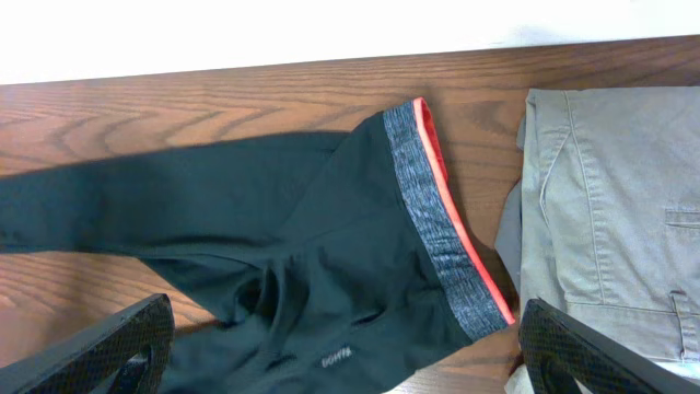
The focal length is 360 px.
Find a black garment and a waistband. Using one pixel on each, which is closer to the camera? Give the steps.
Black garment: pixel (286, 224), depth ≈ 42.6 cm
Waistband: pixel (475, 299), depth ≈ 33.8 cm
Comparison: 33.8 < 42.6
Closer: waistband
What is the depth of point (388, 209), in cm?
38.3
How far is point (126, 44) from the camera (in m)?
0.462
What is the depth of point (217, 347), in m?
0.413
